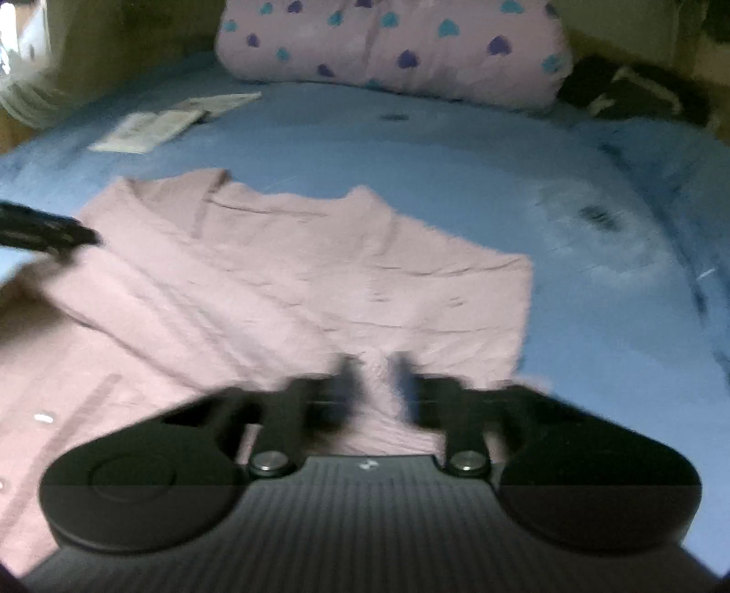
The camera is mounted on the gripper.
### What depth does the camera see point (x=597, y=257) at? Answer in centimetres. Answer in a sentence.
Measured from the camera, point (x=597, y=257) is 25.5 cm away.

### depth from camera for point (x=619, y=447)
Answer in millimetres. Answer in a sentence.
The distance between the lens and point (x=619, y=447) is 49 mm.

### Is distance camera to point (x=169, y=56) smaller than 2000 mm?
Yep.

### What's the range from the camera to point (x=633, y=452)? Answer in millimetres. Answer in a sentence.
Point (x=633, y=452) sits 46 mm from the camera.

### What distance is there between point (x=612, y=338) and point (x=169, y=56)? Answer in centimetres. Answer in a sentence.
The distance separating point (x=612, y=338) and point (x=169, y=56) is roughly 163.8 cm.

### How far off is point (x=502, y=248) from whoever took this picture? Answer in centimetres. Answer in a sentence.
The camera is separated from point (x=502, y=248) by 26.0 cm.

